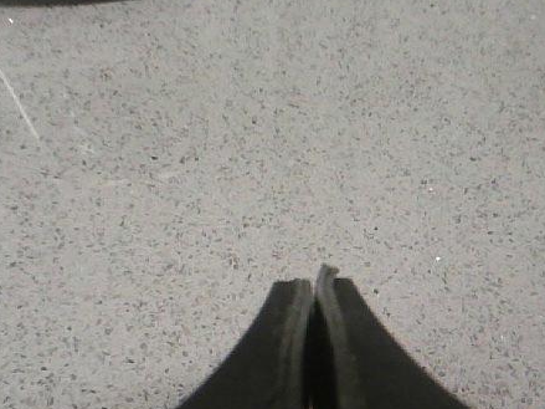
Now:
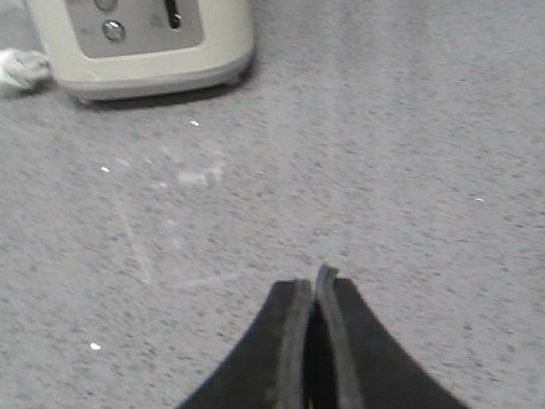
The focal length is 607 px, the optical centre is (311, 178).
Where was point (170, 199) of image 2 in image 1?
[74, 158]
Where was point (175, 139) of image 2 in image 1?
[81, 63]
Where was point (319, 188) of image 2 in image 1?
[254, 157]
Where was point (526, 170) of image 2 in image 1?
[486, 152]
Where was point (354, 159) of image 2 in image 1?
[296, 117]
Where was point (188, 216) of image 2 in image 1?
[96, 187]
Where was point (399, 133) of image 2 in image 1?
[350, 82]
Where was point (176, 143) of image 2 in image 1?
[82, 69]
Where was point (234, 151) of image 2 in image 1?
[153, 89]
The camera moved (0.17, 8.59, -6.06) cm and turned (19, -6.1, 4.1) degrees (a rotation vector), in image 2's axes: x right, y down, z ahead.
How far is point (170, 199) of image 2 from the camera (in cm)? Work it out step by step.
Match in image 1: (74, 158)
Lens distortion: small
With the camera's turn undone = (74, 158) rotated by (-19, 6.1, -4.1) degrees = (143, 377)
Shift in y = 377 - 199 = 178 px
Pixels from centre = 377 - 178 = 199 px
Depth = (focal length * move down - pixels from centre * move ahead) / shift = (607 * 8.59 - 199 * (-6.06)) / 178 = (5214.13 - (-1205.94)) / 178 = 6420.07 / 178 = 36.1 cm
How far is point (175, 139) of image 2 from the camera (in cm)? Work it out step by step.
Match in image 1: (81, 63)
Lens distortion: small
With the camera's turn undone = (81, 63) rotated by (-19, 6.1, -4.1) degrees = (153, 281)
Shift in y = 281 - 139 = 142 px
Pixels from centre = 281 - 178 = 103 px
Depth = (focal length * move down - pixels from centre * move ahead) / shift = (607 * 8.59 - 103 * (-6.06)) / 142 = (5214.13 - (-624.18)) / 142 = 5838.31 / 142 = 41.1 cm
